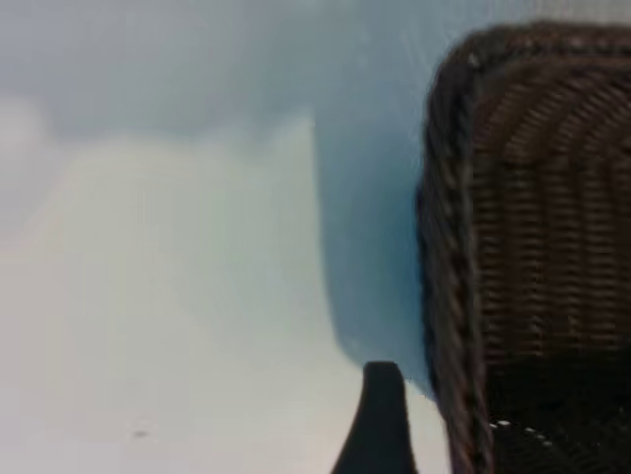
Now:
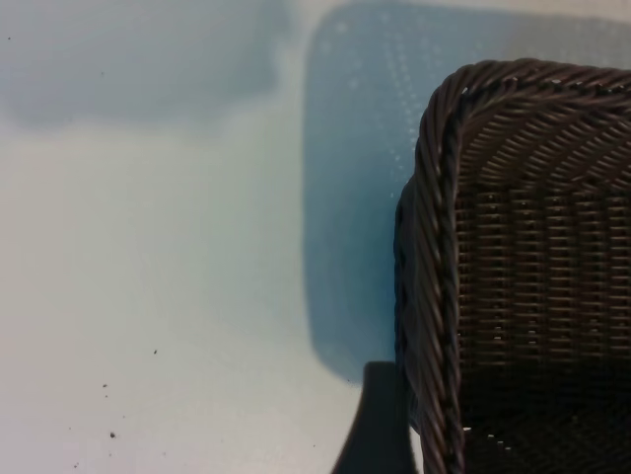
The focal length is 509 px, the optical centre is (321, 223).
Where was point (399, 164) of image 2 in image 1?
[418, 146]
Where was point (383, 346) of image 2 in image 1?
[408, 339]
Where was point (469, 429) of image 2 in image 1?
[508, 423]
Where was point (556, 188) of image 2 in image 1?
[591, 161]
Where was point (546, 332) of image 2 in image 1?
[587, 317]
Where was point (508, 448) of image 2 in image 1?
[548, 443]
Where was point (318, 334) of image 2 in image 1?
[341, 331]
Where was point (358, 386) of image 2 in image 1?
hidden
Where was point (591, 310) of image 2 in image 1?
out of view
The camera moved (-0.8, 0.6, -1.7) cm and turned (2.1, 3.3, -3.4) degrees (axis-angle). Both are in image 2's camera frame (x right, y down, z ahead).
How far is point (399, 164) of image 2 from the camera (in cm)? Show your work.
Match in image 1: (418, 146)
Lens distortion: small
Without the rotation = (418, 146) rotated by (-2.1, -3.3, 3.4) degrees = (391, 171)
Parallax in x = 391 - 399 = -8 px, too small to triangulate
Depth ≈ 32.4 cm
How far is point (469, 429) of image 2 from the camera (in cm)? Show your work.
Match in image 1: (508, 423)
Lens distortion: small
Without the rotation = (508, 423) rotated by (-2.1, -3.3, 3.4) degrees = (465, 451)
Parallax in y = 451 - 429 = 22 px
Pixels from centre = 451 - 223 = 228 px
Depth = (focal length * move down - pixels from centre * move ahead) / parallax = (509 * 0.6 - 228 * (-1.7)) / 22 = (305.4 - (-387.6)) / 22 = 693 / 22 = 31.5 cm
